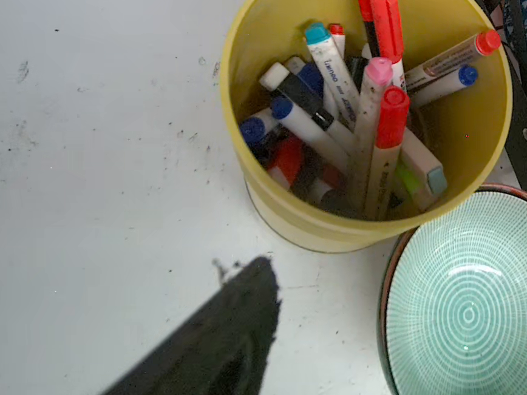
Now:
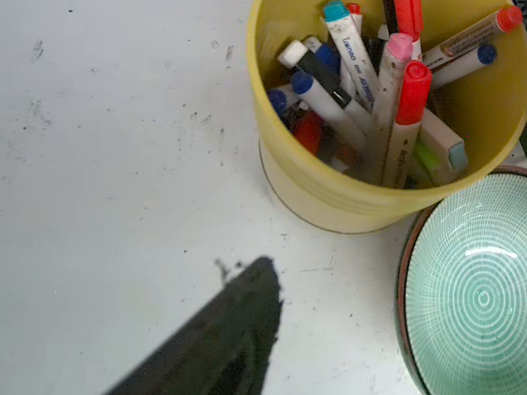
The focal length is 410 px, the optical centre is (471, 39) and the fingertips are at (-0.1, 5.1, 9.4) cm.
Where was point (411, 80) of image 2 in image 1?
[388, 106]
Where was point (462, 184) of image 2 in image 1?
[442, 209]
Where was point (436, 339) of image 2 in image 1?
[419, 357]
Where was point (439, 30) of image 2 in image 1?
[421, 49]
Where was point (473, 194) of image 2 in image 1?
[457, 212]
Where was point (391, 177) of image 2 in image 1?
[374, 197]
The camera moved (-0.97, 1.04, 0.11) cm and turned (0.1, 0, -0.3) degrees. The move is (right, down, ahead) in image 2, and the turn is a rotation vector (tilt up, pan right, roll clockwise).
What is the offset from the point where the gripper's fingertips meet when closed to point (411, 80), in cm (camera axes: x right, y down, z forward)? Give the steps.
In image 1: (388, 106)
Lens distortion: small
With the camera's turn undone = (388, 106) rotated by (-0.1, 0, 0.3) degrees = (388, 106)
Disparity in y = 106 − 80 = 26 px
Pixels from centre = 106 − 39 = 67 px
Depth = (focal length × move down − pixels from centre × move ahead) ÷ disparity = (410 × 1.04 − 67 × 0.11) ÷ 26 = (426.4 − 7.37) ÷ 26 = 419.03 ÷ 26 = 16.1 cm
Right of the camera = (x − centre x) × depth ÷ focal length = (411 − 471) × 16.1 ÷ 410 = -2.4 cm
Down from the camera = (y − centre y) × depth ÷ focal length = (80 − 39) × 16.1 ÷ 410 = 1.6 cm
From the fingertips = (right, down, depth) − fingertips = (-2.4, 1.6, 16.1) − (-0.1, 5.1, 9.4) = (-2.3, -3.5, 6.7) cm
If I closed now, would that point be between the fingertips? no
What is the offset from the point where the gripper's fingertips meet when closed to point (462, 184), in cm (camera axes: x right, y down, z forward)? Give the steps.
In image 1: (442, 209)
Lens distortion: small, but non-square pixels can throw off triangulation
Depth ≈ 14.5 cm
Right of the camera ≈ -0.3 cm
Down from the camera ≈ 4.8 cm
From the fingertips = (right, down, depth) − fingertips = (-0.3, 4.8, 14.5) − (-0.1, 5.1, 9.4) = (-0.2, -0.3, 5.1) cm
If I closed now, would that point be between the fingertips? no
